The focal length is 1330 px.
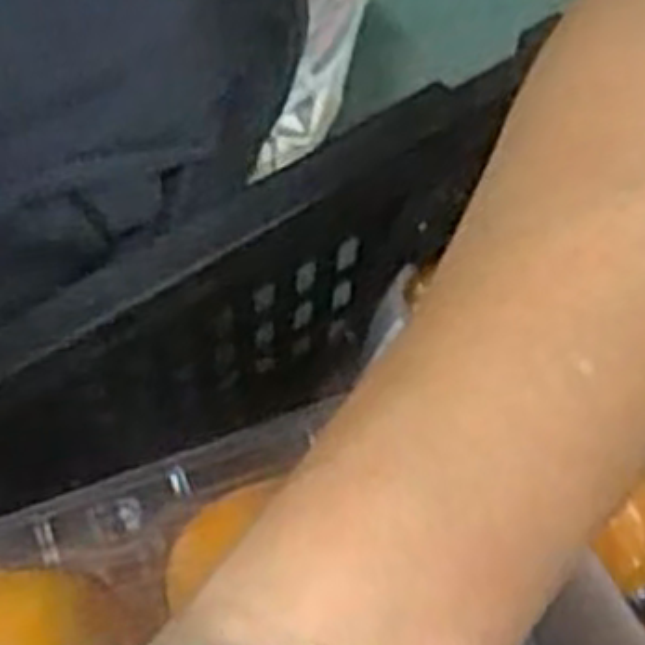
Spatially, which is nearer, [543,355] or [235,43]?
[543,355]

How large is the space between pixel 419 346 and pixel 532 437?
2.7 centimetres

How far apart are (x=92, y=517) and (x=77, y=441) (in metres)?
0.16

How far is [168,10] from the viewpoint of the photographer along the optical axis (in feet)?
1.38

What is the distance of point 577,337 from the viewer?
0.24 meters

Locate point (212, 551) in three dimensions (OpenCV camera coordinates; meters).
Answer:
(-0.024, 0.050, 0.291)

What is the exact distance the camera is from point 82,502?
294 millimetres

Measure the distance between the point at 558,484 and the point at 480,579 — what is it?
0.02 meters

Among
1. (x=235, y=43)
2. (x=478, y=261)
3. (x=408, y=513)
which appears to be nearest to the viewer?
(x=408, y=513)

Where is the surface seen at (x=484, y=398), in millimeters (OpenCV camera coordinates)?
(28, 13, 234)

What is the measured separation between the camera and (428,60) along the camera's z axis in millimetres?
813

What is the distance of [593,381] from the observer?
0.793ft

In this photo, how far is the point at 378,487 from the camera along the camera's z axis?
221 millimetres

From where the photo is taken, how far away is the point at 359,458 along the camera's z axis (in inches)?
8.91

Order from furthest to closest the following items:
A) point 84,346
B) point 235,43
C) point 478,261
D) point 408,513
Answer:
point 235,43 > point 84,346 > point 478,261 > point 408,513

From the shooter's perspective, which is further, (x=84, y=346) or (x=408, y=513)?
(x=84, y=346)

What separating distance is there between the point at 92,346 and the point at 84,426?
0.07 meters

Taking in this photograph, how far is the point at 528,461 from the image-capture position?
232mm

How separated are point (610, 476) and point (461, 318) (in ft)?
0.13

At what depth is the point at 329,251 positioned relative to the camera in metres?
0.42

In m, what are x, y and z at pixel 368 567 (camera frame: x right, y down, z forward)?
(0.008, 0.040, 0.214)

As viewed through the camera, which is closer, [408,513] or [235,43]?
[408,513]

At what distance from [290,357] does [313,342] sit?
0.01 meters
